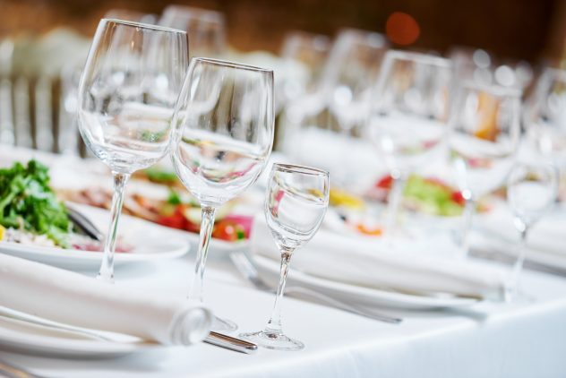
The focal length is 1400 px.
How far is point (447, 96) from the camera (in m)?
1.46
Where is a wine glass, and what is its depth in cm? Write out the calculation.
Position in the image: (219, 141)
Opposite edges: (214, 327), (230, 64)
Size in the image = √((230 - 214)² + (327 - 64)²) = 263 px
True size ≈ 19.8 cm
Distance = focal length · true size / size in the image = 1400 · 19.8 / 263 = 105.4 cm
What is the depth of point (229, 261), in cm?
133.8
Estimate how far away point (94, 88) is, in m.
1.08
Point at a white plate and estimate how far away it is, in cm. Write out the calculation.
Position in the image: (361, 291)
Opposite edges: (259, 270), (477, 302)
Size in the image = √((477 - 259)² + (302 - 270)²) = 220 px
True size ≈ 19.6 cm
Distance = focal length · true size / size in the image = 1400 · 19.6 / 220 = 124.7 cm
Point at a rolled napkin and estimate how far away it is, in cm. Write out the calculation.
Position in the image: (383, 264)
Opposite edges: (251, 243), (503, 286)
Size in the image = √((503 - 251)² + (286 - 243)²) = 256 px
True size ≈ 23.4 cm
Distance = focal length · true size / size in the image = 1400 · 23.4 / 256 = 128.0 cm
